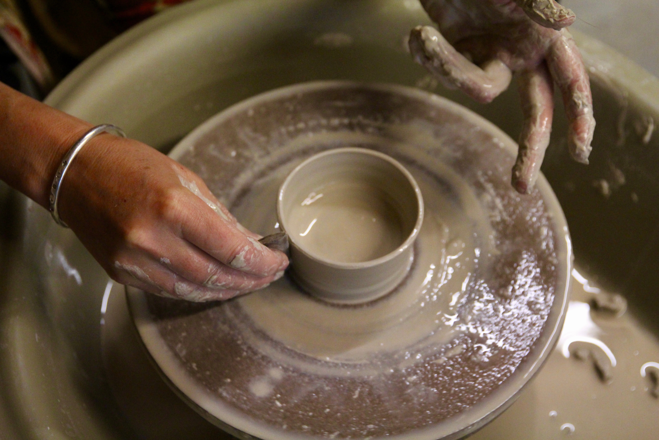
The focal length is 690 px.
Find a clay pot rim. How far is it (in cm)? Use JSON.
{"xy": [360, 264], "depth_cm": 41.5}
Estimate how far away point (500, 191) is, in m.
0.489
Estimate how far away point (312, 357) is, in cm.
43.0
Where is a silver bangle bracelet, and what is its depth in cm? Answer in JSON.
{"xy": [68, 162], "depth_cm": 41.5}
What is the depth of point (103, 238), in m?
0.404
